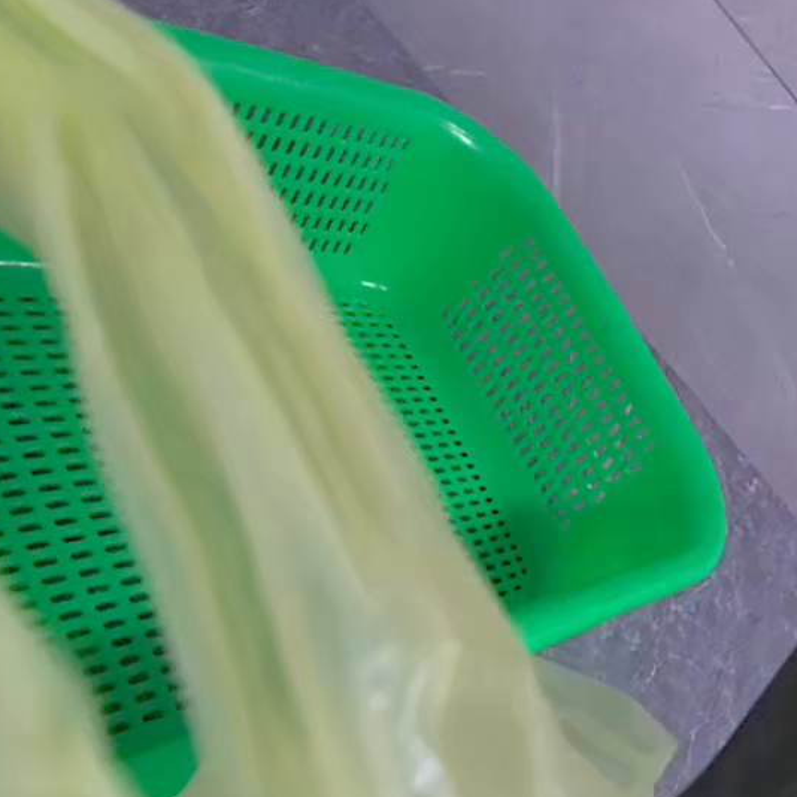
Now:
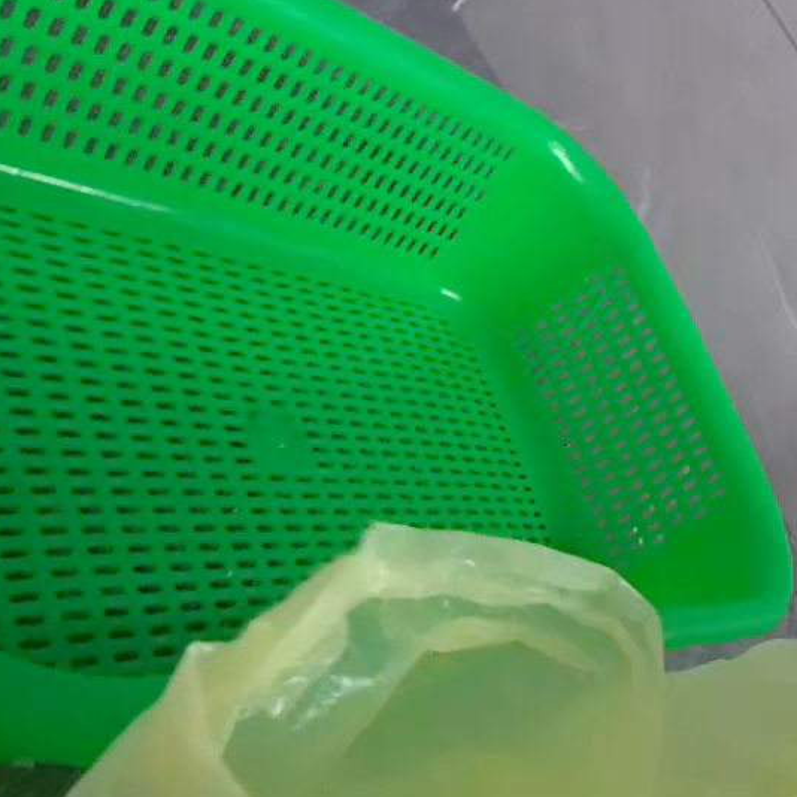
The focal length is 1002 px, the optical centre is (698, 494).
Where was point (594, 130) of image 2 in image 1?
[499, 73]
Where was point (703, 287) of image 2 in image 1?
[627, 219]
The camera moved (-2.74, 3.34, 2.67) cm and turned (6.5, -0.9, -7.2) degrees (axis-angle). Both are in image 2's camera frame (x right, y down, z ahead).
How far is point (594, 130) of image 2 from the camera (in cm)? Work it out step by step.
In image 1: (499, 73)
Lens distortion: small, but non-square pixels can throw off triangulation
Depth ≈ 77.4 cm
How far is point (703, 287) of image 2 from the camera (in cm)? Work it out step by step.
In image 1: (627, 219)
Lens distortion: small, but non-square pixels can throw off triangulation
Depth ≈ 77.2 cm
